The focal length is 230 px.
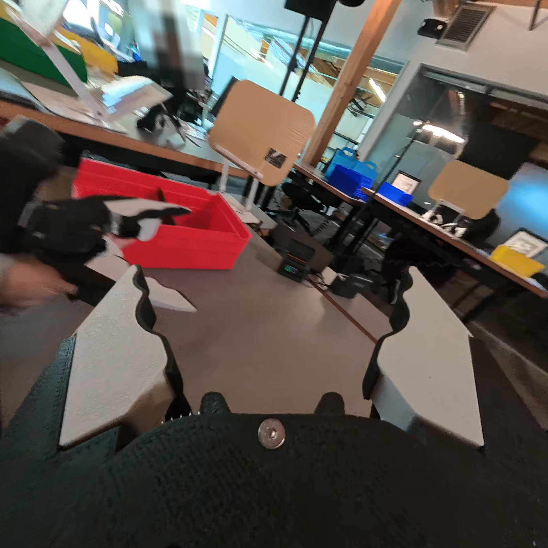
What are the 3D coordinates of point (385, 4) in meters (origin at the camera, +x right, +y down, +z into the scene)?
(1.076, -2.594, 2.215)

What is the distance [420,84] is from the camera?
10.622 ft

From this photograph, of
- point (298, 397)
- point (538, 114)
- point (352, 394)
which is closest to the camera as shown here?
point (298, 397)

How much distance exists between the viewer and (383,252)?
3914mm

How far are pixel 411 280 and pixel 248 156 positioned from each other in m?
0.749

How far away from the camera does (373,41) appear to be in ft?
7.747

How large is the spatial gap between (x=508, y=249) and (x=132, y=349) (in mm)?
2110

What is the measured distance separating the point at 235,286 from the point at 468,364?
456 mm

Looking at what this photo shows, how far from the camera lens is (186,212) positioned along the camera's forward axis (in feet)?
1.077

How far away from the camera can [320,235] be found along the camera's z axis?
3.221 meters

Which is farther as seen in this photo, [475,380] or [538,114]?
[538,114]

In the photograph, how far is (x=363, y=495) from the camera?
0.137ft

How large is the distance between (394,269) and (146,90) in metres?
2.366

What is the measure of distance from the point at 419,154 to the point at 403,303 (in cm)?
423.7

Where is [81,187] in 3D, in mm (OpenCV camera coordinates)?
(-377, -169, 450)

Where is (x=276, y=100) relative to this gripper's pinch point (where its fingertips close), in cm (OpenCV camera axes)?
(0.9, -50.9, 54.1)

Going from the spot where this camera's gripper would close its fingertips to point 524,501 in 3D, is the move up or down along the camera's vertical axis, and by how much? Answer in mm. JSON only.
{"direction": "down", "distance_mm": 57}

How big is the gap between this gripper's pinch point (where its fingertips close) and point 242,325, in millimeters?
294

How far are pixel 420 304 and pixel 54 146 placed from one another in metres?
0.260

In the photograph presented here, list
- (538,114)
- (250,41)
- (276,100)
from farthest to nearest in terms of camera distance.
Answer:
(250,41) > (538,114) > (276,100)

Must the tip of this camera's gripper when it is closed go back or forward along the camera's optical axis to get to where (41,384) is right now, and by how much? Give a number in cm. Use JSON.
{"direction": "back", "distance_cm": 8.9}

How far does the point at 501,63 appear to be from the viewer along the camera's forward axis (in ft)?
8.725

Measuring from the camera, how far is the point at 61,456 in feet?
0.164

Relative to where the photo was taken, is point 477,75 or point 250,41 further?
point 250,41

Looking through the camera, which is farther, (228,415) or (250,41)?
(250,41)

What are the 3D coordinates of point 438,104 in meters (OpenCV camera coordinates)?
(2.255, -2.326, 3.156)

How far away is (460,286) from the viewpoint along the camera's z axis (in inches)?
131.41
